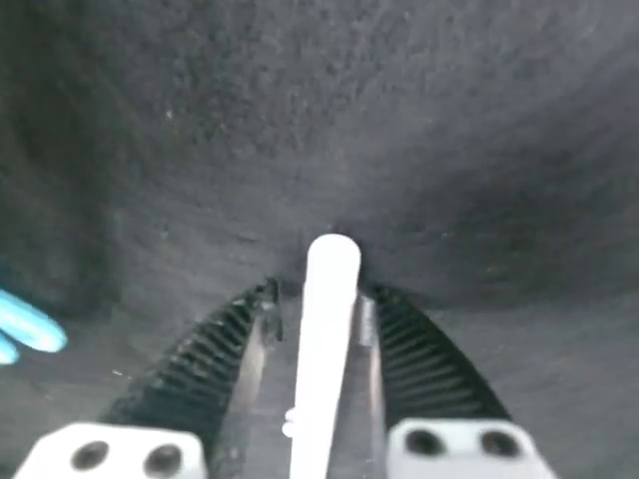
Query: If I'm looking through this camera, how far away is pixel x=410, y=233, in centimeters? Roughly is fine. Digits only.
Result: 10
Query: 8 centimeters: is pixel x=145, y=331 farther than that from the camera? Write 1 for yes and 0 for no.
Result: 1
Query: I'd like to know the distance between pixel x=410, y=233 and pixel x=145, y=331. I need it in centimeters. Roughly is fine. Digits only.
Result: 9
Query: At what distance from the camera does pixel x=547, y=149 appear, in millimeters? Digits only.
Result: 86
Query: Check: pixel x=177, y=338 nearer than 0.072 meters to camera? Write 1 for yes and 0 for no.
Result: 0
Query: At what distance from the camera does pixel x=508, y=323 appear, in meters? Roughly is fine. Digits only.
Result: 0.11
